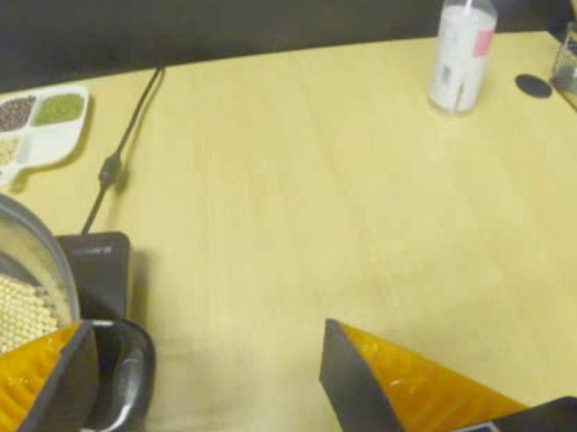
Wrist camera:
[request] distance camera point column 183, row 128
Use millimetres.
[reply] 493 millimetres
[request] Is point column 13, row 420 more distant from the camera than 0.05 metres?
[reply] yes
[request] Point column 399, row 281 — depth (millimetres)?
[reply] 376 millimetres
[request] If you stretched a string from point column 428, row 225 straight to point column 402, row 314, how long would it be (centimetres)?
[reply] 10 centimetres
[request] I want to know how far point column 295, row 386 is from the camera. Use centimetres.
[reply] 32 centimetres
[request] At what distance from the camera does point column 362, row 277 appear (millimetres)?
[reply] 379 millimetres
